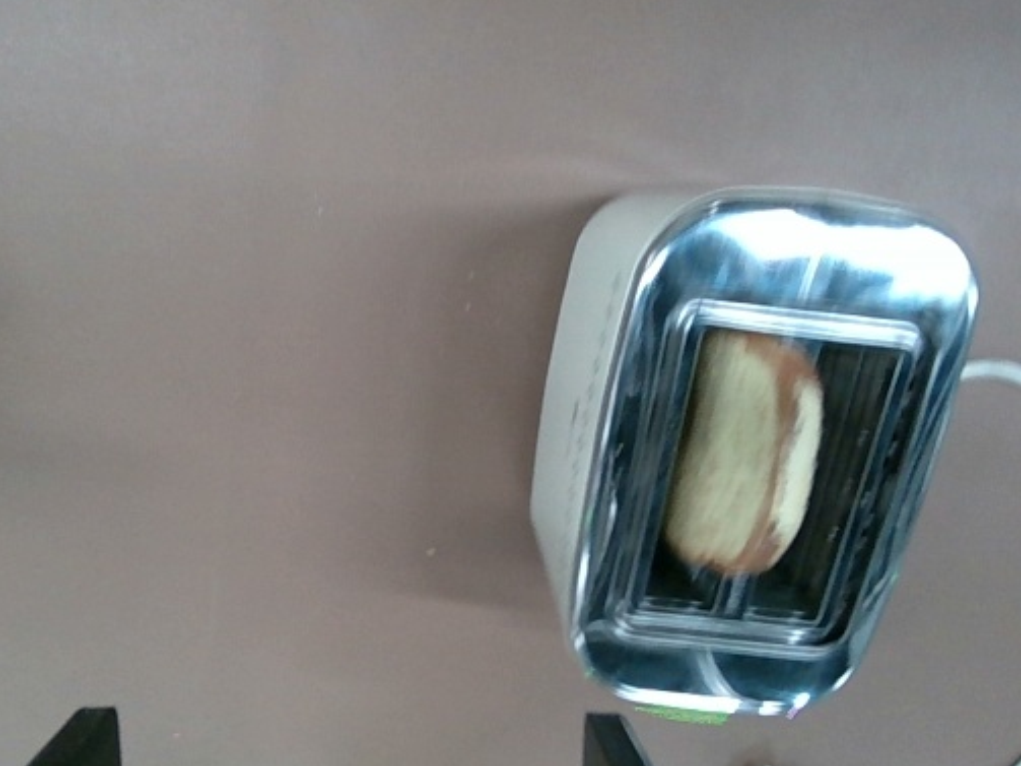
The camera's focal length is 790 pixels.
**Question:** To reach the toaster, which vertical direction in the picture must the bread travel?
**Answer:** Up

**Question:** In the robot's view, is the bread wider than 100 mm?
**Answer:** Nope

